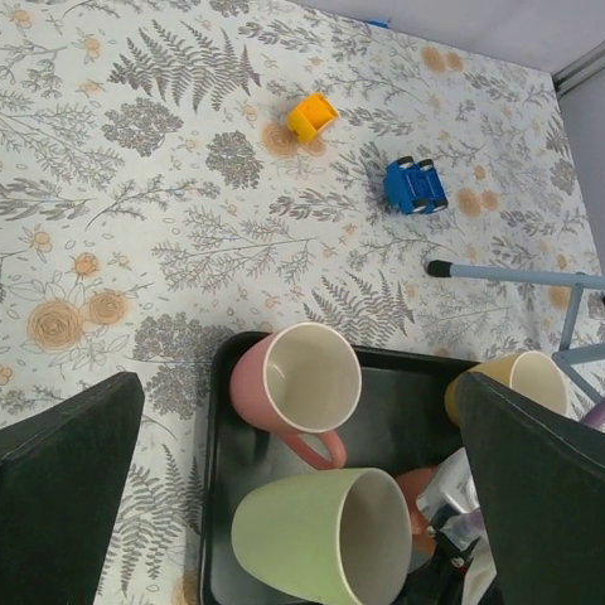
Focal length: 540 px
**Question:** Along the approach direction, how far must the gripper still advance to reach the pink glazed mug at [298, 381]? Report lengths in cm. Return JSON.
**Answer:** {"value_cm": 17.0}

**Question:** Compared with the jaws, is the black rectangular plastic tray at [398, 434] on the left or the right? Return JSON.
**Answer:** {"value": "right"}

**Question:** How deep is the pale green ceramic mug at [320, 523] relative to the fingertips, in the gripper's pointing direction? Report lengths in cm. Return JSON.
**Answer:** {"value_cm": 2.4}

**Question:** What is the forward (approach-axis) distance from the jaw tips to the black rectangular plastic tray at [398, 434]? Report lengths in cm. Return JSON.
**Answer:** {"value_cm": 17.2}

